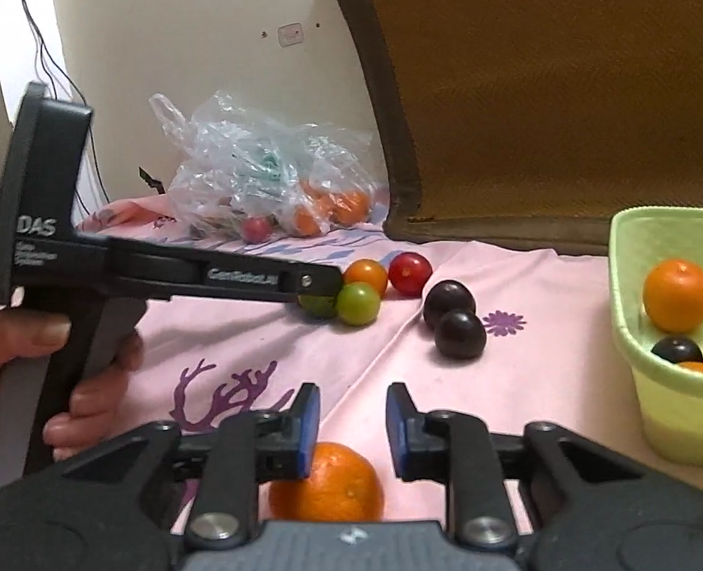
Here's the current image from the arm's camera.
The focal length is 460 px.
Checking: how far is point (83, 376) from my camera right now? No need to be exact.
173 mm
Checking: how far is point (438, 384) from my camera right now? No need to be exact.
216 mm
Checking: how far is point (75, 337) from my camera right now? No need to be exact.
165 mm
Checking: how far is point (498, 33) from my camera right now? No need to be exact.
346 mm
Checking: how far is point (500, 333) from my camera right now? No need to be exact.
244 mm
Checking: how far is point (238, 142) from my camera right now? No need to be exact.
512 mm
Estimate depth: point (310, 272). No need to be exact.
241 mm
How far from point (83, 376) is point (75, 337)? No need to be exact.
20 mm
